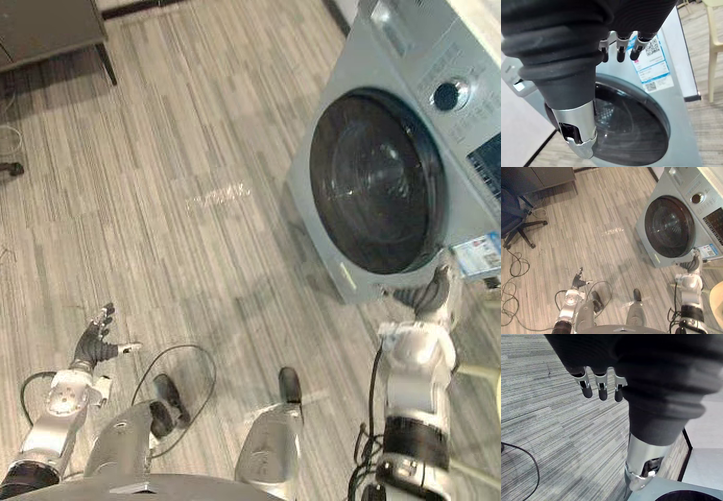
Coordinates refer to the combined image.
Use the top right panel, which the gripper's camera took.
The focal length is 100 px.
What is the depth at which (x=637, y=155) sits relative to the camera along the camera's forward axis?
342mm

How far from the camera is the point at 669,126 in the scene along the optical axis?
25.5cm

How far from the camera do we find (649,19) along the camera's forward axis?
7.1cm

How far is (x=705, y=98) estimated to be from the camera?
734 mm

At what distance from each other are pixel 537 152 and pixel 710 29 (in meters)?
1.93

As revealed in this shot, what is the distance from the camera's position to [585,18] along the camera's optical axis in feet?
0.14

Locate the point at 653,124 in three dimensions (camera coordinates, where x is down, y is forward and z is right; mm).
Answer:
(84, 236, 100)

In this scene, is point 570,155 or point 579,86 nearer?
point 579,86

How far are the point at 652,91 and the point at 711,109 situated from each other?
2.316ft

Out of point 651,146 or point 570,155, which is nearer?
point 651,146

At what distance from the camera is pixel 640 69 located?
0.684ft

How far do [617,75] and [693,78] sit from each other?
688mm

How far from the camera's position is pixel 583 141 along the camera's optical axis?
0.238 ft

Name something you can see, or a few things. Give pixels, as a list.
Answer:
- door [629,129]
- printed sticker [651,64]

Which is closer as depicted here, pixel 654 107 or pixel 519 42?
pixel 519 42

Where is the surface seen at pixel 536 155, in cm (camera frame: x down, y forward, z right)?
(86.4, 132.2, -91.3)

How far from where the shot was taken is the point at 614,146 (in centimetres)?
36.4

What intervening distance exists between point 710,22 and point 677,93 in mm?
507
